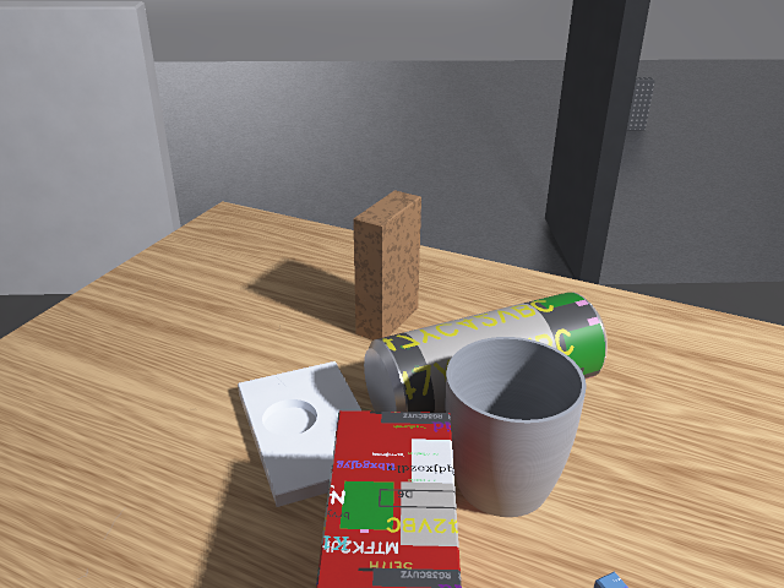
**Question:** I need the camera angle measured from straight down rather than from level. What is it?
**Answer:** Around 58°

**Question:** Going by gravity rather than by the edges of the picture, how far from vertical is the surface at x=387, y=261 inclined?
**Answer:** Around 0°

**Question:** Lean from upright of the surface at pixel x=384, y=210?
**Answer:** Around 90°

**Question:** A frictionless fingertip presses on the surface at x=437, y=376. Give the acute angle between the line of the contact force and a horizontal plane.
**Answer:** Around 37°

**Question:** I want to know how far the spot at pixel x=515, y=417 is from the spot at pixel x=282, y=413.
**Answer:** Around 5 inches

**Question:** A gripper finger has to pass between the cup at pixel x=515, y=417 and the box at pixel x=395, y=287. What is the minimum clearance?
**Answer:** Around 4 inches

